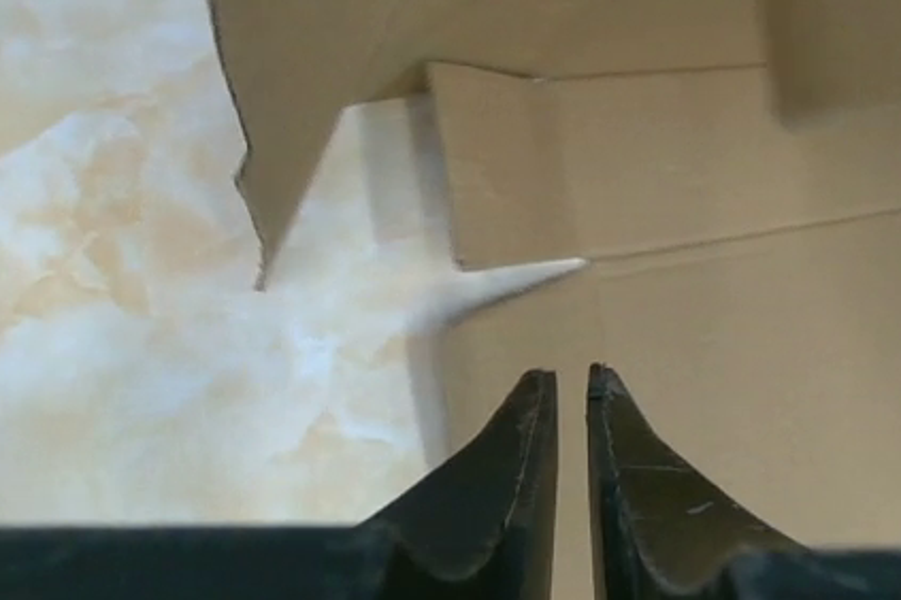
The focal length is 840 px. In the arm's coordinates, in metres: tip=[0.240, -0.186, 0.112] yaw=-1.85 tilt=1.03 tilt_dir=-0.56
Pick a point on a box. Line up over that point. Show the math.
Box: pixel (806, 52)
Going straight down, the gripper lands at: (426, 380)
Offset right in the picture ~ 0.025 m
Offset up in the picture ~ 0.054 m
Picture right, in the arm's axes = (cos(yaw), sin(yaw)) = (cos(-1.85), sin(-1.85)) = (-0.276, -0.961)
Picture up, in the arm's axes = (-sin(yaw), cos(yaw)) = (0.961, -0.276)
Move = offset right * picture right + offset up * picture up = 0.025 * (-0.276, -0.961) + 0.054 * (0.961, -0.276) = (0.045, -0.039) m
Goal = tip + move = (0.240, -0.186) + (0.045, -0.039) = (0.285, -0.225) m
Distance to move = sqrt(0.045**2 + (-0.039)**2) = 0.060 m
Lined up before the move (within 0.02 m)? 0.060 >= 0.02, so no
